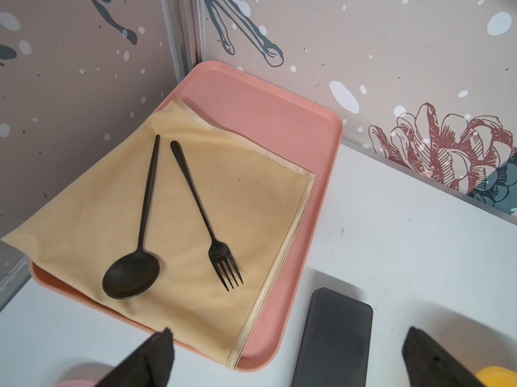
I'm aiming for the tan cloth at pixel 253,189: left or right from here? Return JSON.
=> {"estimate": "left"}
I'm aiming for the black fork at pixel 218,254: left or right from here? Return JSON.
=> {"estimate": "left"}
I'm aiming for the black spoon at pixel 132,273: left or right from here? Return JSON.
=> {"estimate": "left"}
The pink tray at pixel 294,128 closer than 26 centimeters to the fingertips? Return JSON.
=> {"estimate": false}
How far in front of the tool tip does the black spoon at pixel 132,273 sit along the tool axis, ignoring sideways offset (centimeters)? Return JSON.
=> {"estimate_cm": 13.2}
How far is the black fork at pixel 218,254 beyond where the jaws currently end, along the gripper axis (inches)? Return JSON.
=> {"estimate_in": 6.7}
